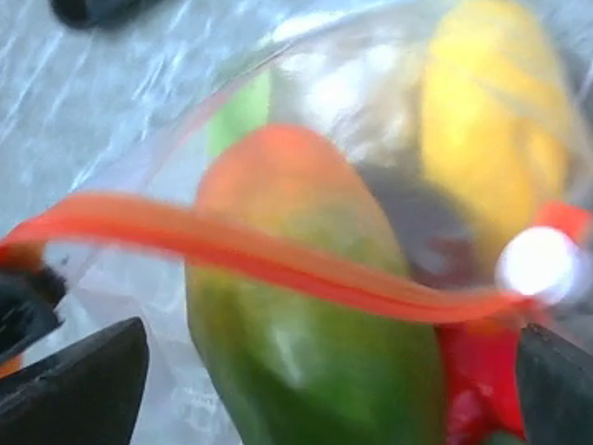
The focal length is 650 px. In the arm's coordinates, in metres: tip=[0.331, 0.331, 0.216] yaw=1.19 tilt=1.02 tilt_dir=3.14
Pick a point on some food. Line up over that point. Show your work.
Food: at (330, 389)
Where the gripper would land: (328, 338)
Error right in the picture ≈ -0.001 m
Error up in the picture ≈ -0.012 m
Picture right, in the arm's axes = (cos(yaw), sin(yaw)) = (cos(1.19), sin(1.19)) = (0.372, 0.928)
Picture up, in the arm's axes = (-sin(yaw), cos(yaw)) = (-0.928, 0.372)
Move = error right · picture right + error up · picture up = -0.001 · (0.372, 0.928) + (-0.012) · (-0.928, 0.372) = (0.011, -0.005) m
New position = tip + move = (0.331, 0.331) + (0.011, -0.005) = (0.342, 0.326) m
Length of the move = √(0.011² + (-0.005)²) = 0.012 m
Lined up to begin with (within 0.02 m)? 0.012 < 0.02, so yes
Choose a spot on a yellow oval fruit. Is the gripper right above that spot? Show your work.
Yellow oval fruit: at (494, 101)
Where the gripper would land: (328, 338)
Error right in the picture ≈ -0.003 m
Error up in the picture ≈ 0.087 m
Picture right, in the arm's axes = (cos(yaw), sin(yaw)) = (cos(1.19), sin(1.19)) = (0.372, 0.928)
Picture up, in the arm's axes = (-sin(yaw), cos(yaw)) = (-0.928, 0.372)
Move = error right · picture right + error up · picture up = -0.003 · (0.372, 0.928) + 0.087 · (-0.928, 0.372) = (-0.082, 0.030) m
New position = tip + move = (0.331, 0.331) + (-0.082, 0.030) = (0.249, 0.361) m
Length of the move = √((-0.082)² + 0.030²) = 0.087 m
Lined up (within 0.02 m)? 0.087 ≥ 0.02, so no
